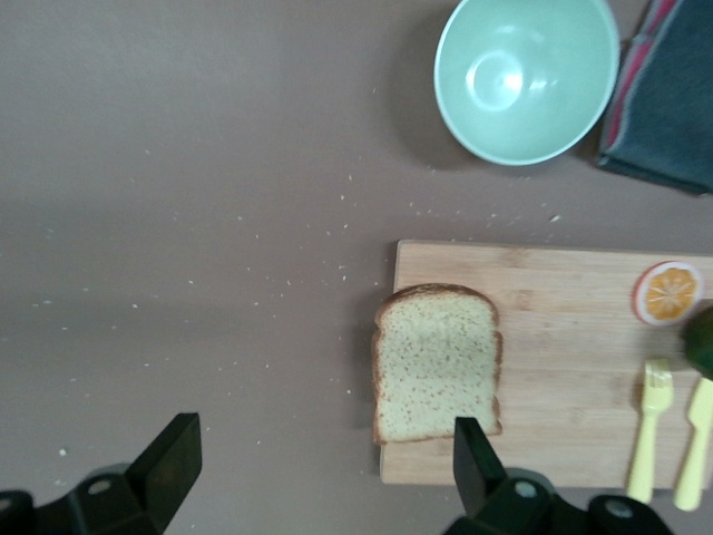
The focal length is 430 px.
Question: When the cutting board at (577, 346) is moved to the slice at (437, 351), does it go right or left in the photo?
Answer: left

Question: To reach the cutting board at (577, 346) in this image, which way should the blue bowl at (526, 71) go vertically?
Answer: down

Question: Is the width of the slice at (437, 351) under 0.16 m? Reply YES or NO.
Answer: YES

Question: For reaching the blue bowl at (526, 71), does the slice at (437, 351) go up or down in the picture?
Answer: up

